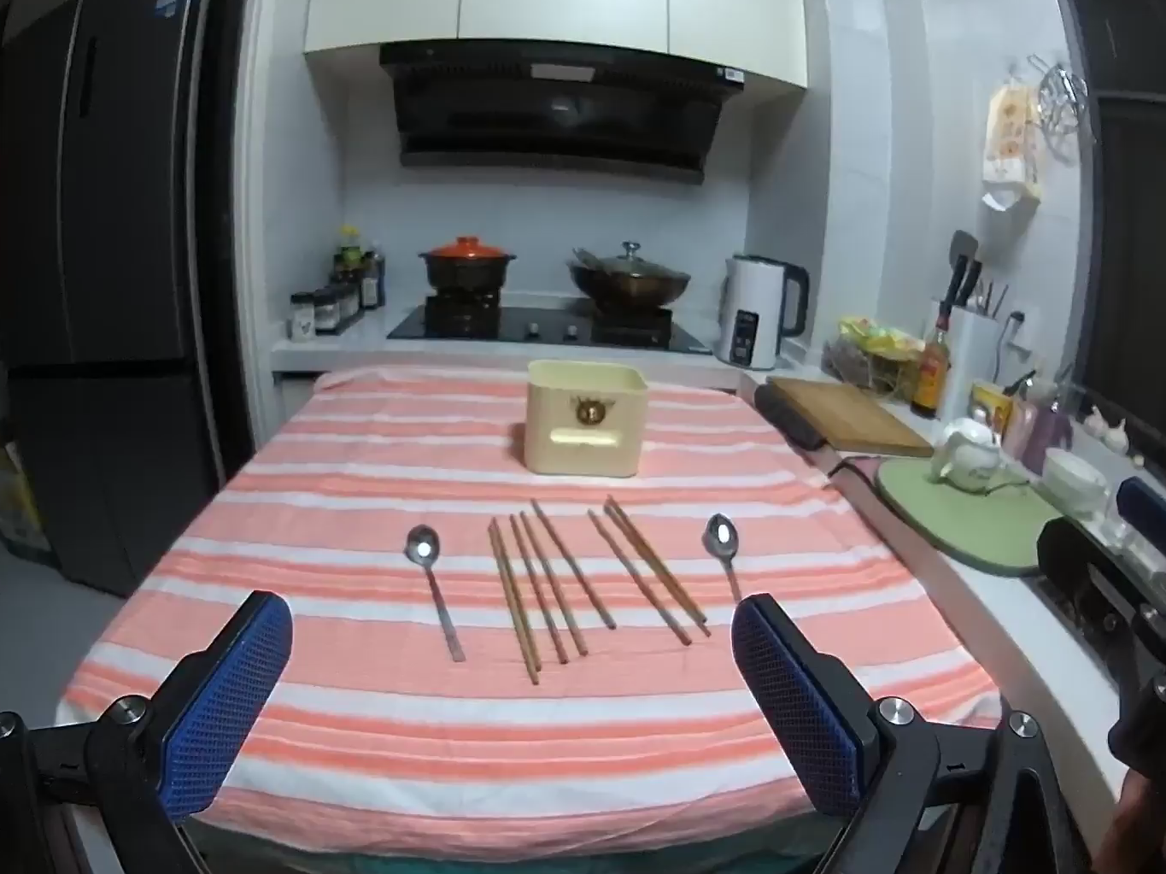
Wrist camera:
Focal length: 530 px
**To reach the striped cloth seen at (407,770), which is stationary, would the metal spoon seen at (420,546) move closer to the camera or farther from the camera?**
Closer

**I'm trying to figure out the layout here. Is the cream utensil box seen at (587,411) on the left or the right of the striped cloth seen at (407,770) in the photo?**
Right

**I'm curious, is the cream utensil box seen at (587,411) wider than 0.06 metres?**
Yes

**depth check: moving the striped cloth seen at (407,770) to the cream utensil box seen at (587,411), does it go closer to the camera or farther from it?**
Farther

